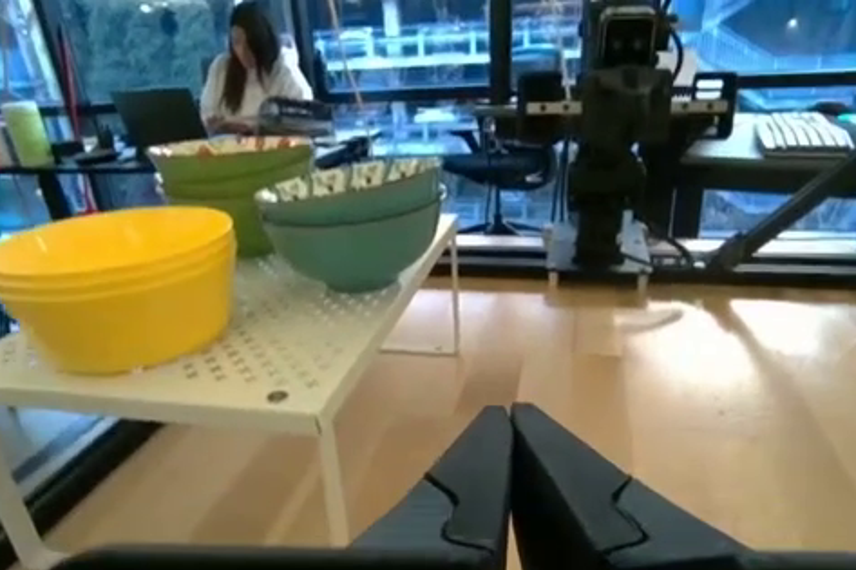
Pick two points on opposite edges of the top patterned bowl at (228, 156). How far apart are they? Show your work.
Actual span ~ 10.3 cm
Edge pixels: (156, 167), (310, 146)
Span in pixels = sqrt((310 - 156)**2 + (167 - 146)**2) = 155 px
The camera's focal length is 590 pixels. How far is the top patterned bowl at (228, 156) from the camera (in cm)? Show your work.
Distance from the camera = focal length * actual span / span in pixels = 590 * 10.3 / 155 = 39.2 cm
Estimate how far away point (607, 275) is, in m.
0.708
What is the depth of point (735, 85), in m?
0.529
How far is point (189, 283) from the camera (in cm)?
28.0
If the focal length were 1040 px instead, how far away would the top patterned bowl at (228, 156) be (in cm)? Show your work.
Distance from the camera = focal length * actual span / span in pixels = 1040 * 10.3 / 155 = 69.1 cm
